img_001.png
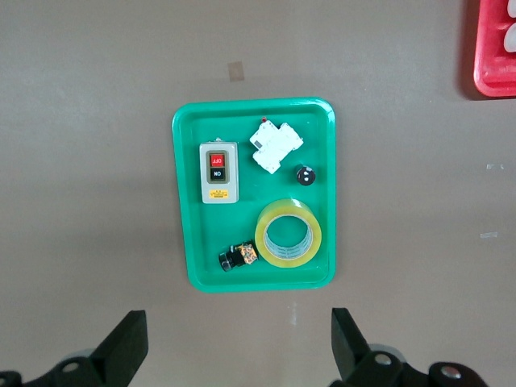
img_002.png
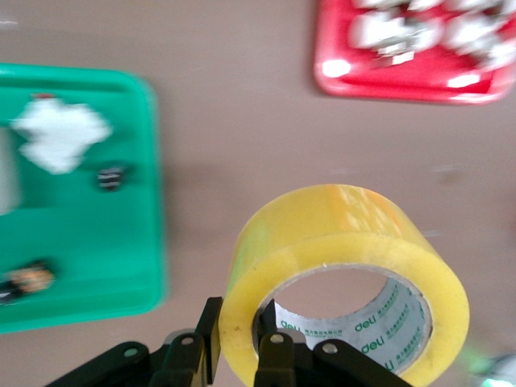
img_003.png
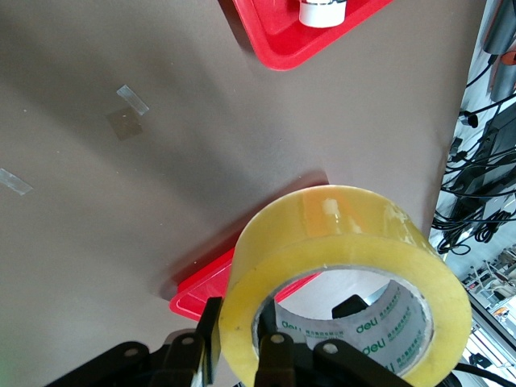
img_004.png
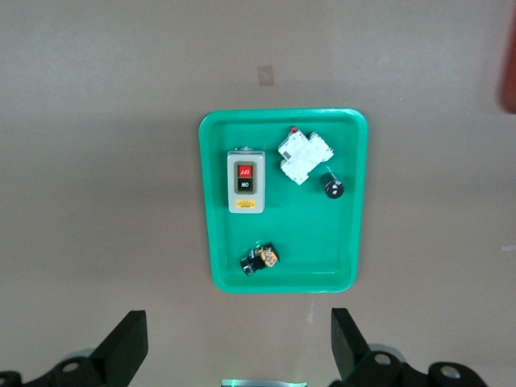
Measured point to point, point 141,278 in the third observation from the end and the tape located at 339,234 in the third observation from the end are 420 millimeters apart.
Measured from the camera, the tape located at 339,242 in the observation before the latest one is 112 millimeters away.
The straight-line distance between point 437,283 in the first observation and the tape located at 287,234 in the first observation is 301 millimeters.
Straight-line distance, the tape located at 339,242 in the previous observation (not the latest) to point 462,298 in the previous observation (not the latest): 58 millimeters.
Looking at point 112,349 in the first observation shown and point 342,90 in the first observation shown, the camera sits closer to point 112,349 in the first observation shown.
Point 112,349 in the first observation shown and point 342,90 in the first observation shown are 497 millimeters apart.
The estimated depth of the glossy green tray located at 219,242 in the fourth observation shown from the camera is 553 millimeters.
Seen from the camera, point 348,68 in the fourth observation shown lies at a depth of 475 millimeters.
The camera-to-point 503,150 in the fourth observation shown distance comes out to 509 millimeters.
